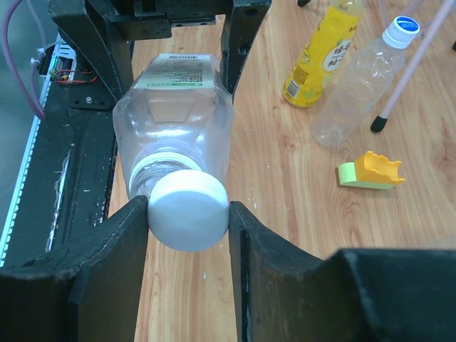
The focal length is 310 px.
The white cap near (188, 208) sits 0.5 in from the gripper's fingertips.
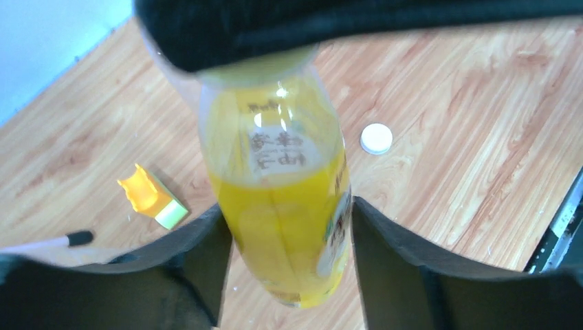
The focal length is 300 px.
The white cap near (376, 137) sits 10.3 in from the gripper's fingertips.
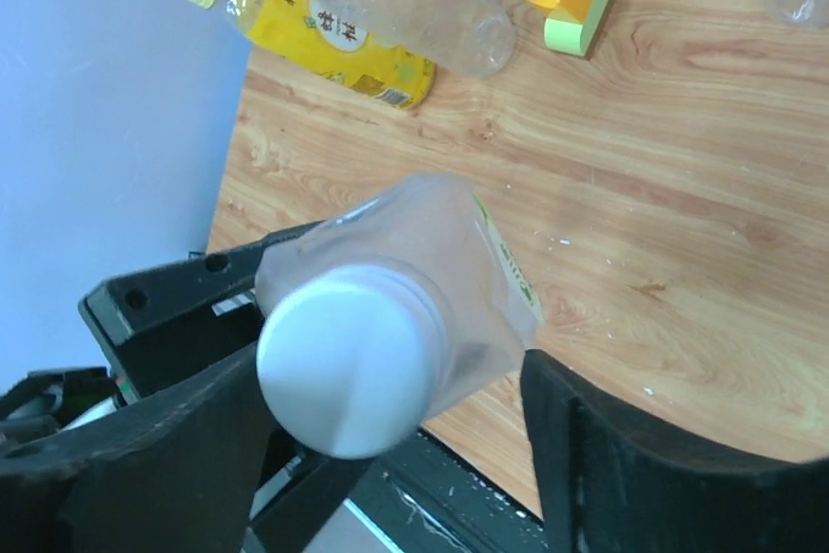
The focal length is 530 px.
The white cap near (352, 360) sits 1.7 in from the gripper's fingertips.
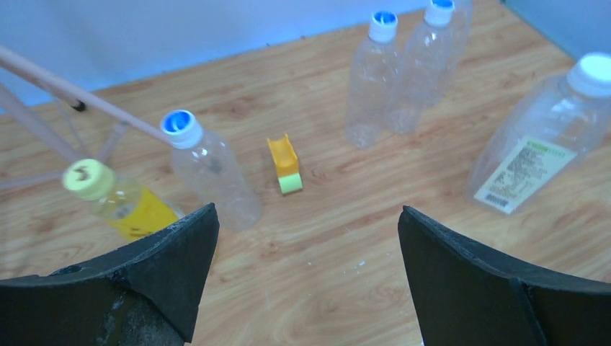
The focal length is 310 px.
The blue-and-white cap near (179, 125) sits 7.2 in from the gripper's fingertips.
